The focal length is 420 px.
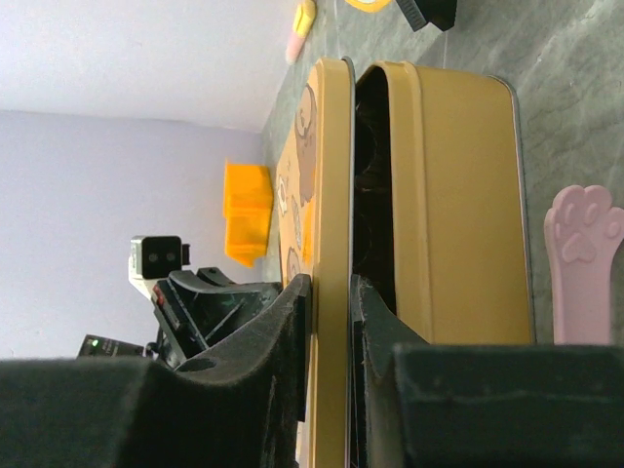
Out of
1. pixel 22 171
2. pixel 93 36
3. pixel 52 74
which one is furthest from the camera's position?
pixel 22 171

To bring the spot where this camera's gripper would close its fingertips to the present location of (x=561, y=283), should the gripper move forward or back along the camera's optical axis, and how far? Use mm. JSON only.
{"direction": "back", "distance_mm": 33}

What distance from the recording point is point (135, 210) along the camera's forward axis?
0.878 meters

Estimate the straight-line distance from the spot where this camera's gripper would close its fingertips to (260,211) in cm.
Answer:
62.4

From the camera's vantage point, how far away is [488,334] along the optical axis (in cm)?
14.8

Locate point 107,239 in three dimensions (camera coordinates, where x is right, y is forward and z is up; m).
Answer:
(-0.395, 0.860, -0.010)

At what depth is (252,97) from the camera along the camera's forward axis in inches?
30.27

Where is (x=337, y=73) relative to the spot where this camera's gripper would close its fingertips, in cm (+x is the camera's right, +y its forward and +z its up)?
(0.1, 0.2, 7.6)

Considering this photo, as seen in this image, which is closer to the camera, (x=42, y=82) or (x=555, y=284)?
(x=555, y=284)

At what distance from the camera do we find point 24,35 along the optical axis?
579 mm

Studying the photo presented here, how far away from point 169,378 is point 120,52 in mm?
688

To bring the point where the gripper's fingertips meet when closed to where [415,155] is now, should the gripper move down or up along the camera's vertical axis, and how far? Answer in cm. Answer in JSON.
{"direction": "up", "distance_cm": 4.7}

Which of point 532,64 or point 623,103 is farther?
point 532,64

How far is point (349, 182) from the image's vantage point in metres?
0.145

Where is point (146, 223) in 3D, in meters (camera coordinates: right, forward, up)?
(-0.329, 0.881, 0.021)

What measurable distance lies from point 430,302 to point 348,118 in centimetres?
7.1

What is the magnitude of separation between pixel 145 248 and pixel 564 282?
375mm

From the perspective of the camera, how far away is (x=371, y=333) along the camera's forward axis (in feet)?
0.293

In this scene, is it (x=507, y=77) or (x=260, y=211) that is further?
(x=260, y=211)

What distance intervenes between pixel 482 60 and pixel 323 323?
5.62 inches

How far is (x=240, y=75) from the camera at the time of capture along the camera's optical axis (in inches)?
26.74

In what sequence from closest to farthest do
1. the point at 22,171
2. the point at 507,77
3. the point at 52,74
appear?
the point at 507,77, the point at 52,74, the point at 22,171

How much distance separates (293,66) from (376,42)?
0.316m

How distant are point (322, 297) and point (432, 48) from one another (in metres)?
0.170

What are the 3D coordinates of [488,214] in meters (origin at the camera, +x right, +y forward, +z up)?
(0.068, 0.156, 0.008)

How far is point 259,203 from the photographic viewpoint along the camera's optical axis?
75.4 centimetres

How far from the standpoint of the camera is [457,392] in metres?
0.031
